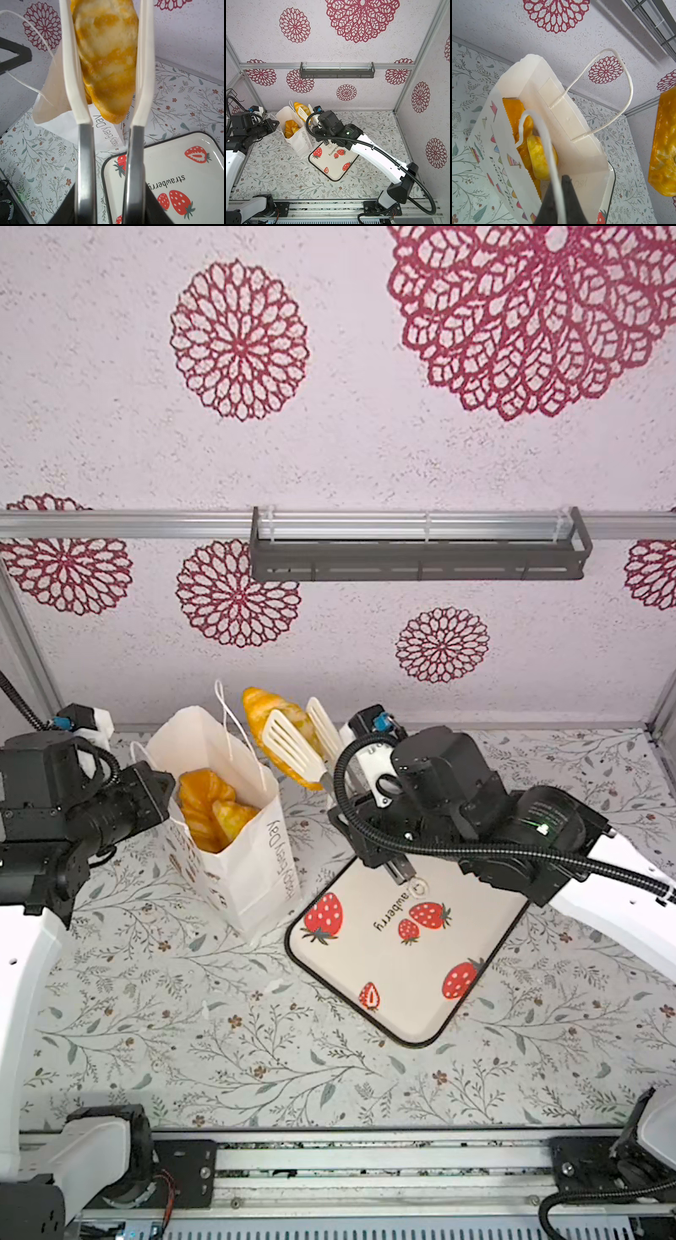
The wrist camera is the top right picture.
The paper bag at 566,116 is located 12.9 cm from the end effector's fingertips.
